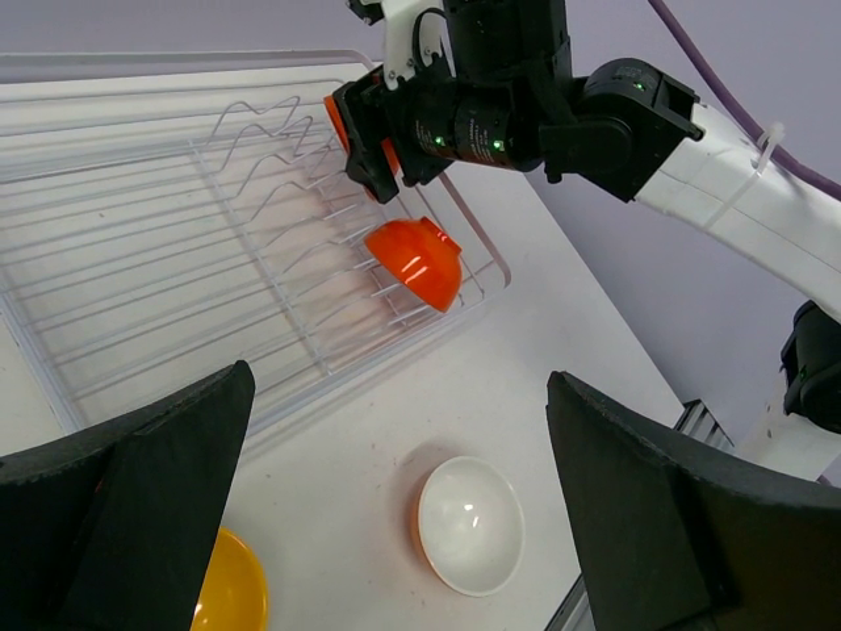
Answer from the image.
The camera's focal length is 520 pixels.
[request] how wide is the white-inside bowl located at 471,529, more than 6 cm?
[reply] yes
[request] Depth reading at the white-inside bowl located at 471,529? A rough figure will do.
[reply] Somewhere near 50 cm.
[request] How wide is the orange bowl located at 415,250, so I know how far to open the claw? A rough figure will do.
[reply] 10 cm, roughly.
[request] From this vantage point, how far off is the rack? A rough figure will do.
[reply] The depth is 49 cm.
[request] Depth check: which is nearer the camera, the orange bowl located at 415,250 or the yellow bowl located at 231,604?
[reply] It's the yellow bowl.
